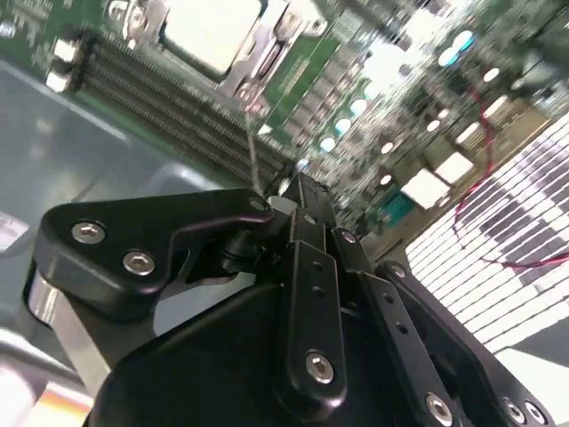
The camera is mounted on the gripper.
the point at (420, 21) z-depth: 0.17 m.
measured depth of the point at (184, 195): 0.10 m.
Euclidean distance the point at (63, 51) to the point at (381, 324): 0.21 m.
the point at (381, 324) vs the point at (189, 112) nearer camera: The point at (381, 324).
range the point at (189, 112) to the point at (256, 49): 0.06 m.
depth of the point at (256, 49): 0.19 m.
